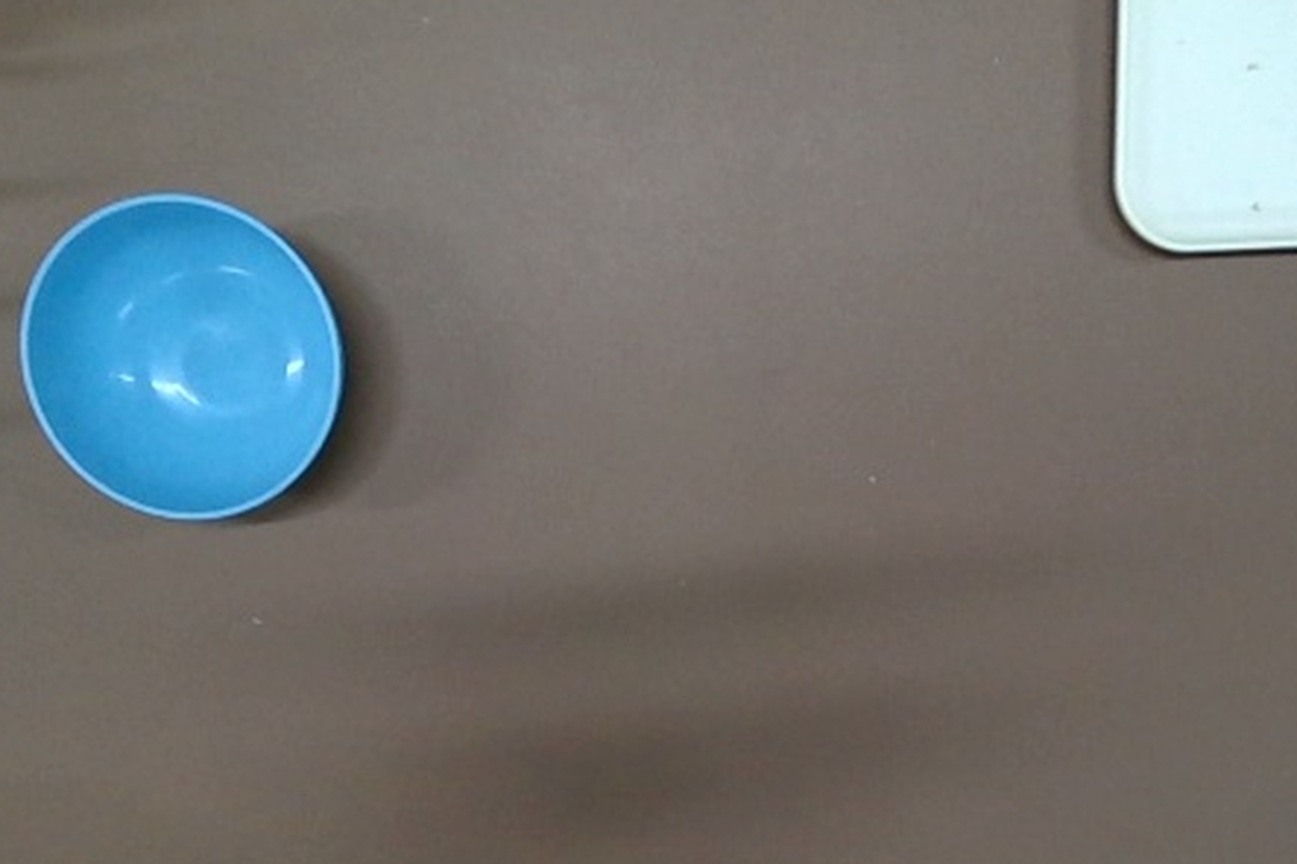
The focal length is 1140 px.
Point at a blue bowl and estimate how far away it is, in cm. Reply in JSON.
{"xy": [182, 349], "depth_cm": 51.0}
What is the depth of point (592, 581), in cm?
54.1
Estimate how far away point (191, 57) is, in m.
0.50
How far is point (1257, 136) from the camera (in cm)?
50.2
